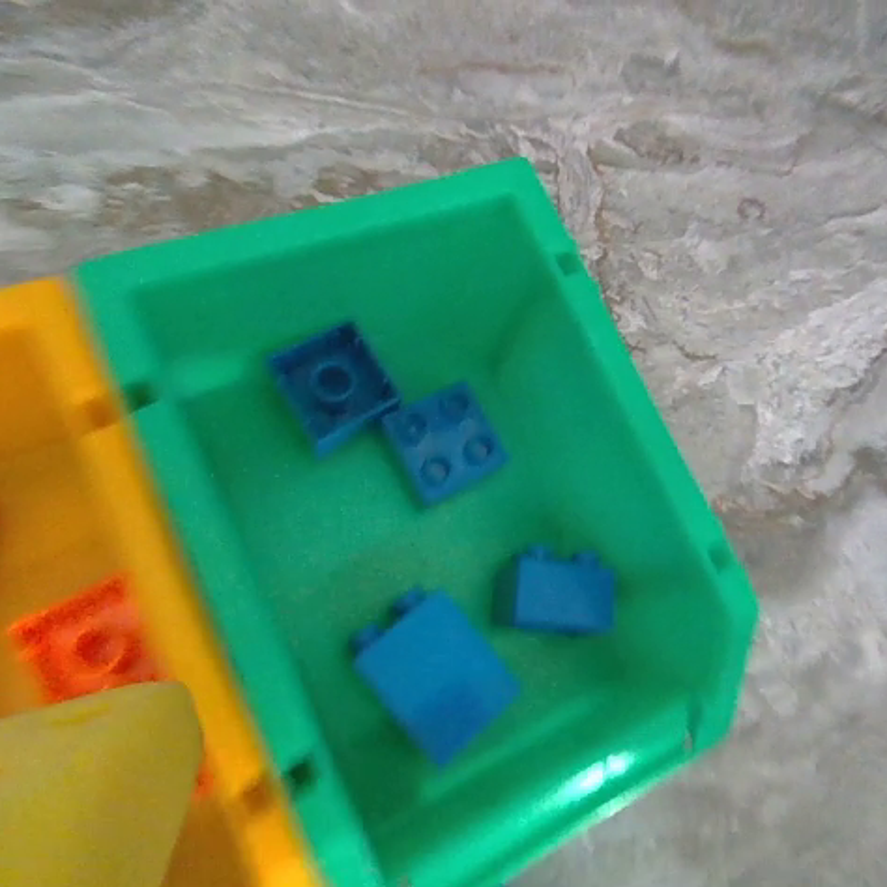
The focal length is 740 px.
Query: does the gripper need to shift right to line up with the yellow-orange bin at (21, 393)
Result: No.
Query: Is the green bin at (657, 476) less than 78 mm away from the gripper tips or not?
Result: No.
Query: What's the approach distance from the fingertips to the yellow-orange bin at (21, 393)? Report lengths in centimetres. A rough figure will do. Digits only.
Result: 10
